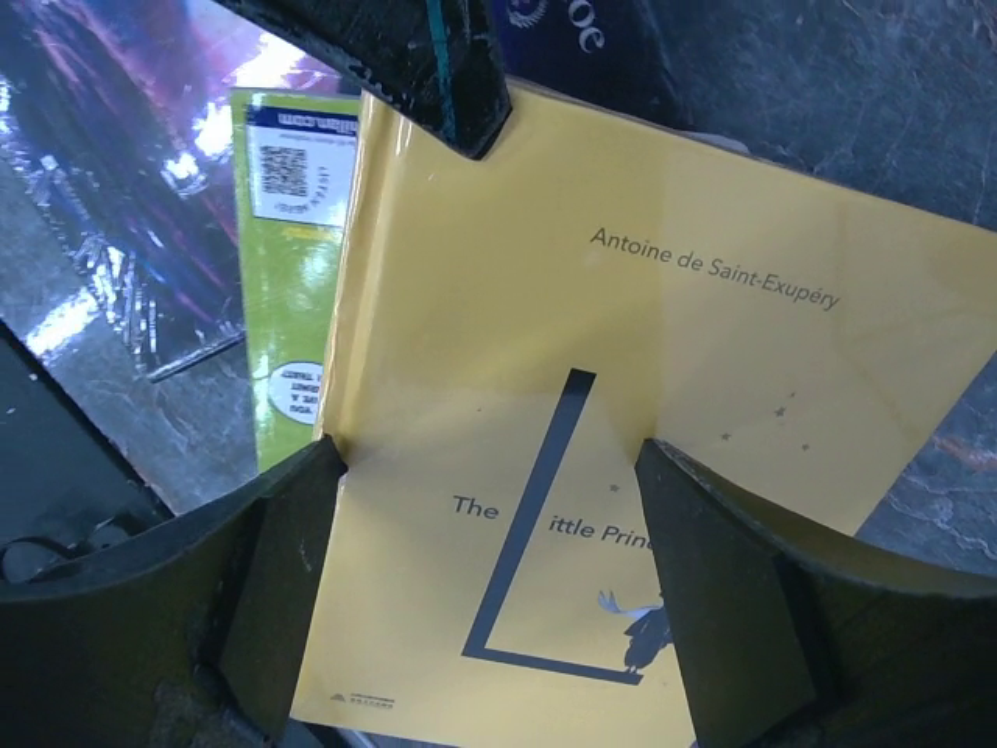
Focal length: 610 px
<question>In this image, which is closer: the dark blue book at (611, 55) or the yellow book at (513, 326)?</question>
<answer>The yellow book.</answer>
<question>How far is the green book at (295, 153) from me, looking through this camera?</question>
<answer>155 millimeters.</answer>
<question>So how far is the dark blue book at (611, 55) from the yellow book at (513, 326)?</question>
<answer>100 millimeters.</answer>
